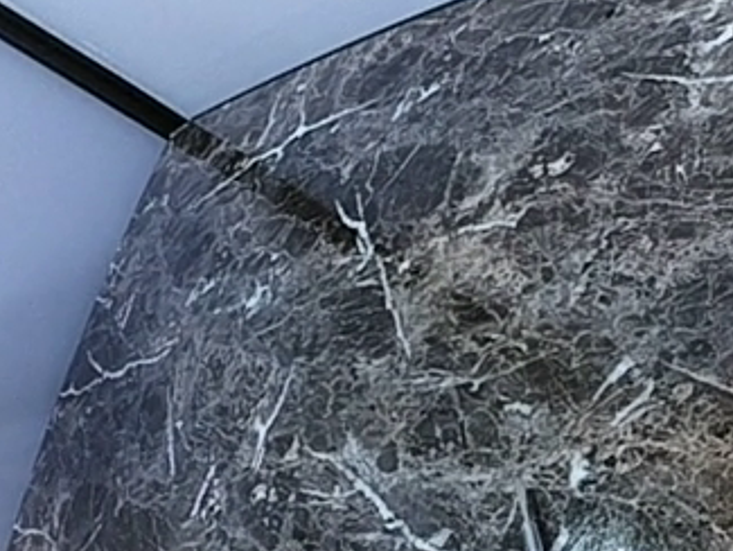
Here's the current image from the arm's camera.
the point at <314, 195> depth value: 57.0 centimetres
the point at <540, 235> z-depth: 37.4 centimetres
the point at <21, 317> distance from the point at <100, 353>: 15.4 centimetres
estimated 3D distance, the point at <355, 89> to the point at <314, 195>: 10.0 centimetres
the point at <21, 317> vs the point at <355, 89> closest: the point at <355, 89>
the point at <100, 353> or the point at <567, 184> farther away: the point at <100, 353>
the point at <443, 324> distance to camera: 39.8 centimetres
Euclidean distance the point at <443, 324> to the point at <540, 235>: 6.8 centimetres
